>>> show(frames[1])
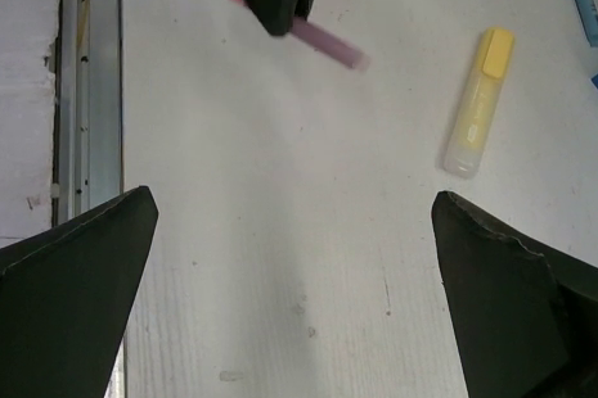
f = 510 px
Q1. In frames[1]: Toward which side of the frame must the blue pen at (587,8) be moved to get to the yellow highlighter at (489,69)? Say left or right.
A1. left

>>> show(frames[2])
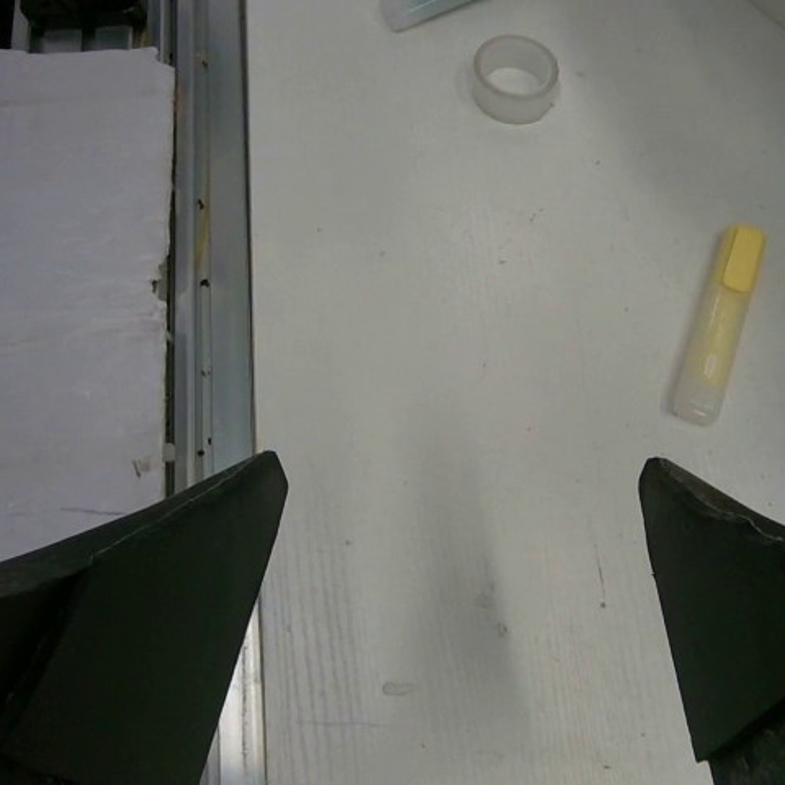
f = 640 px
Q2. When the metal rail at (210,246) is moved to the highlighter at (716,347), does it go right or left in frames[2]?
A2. right

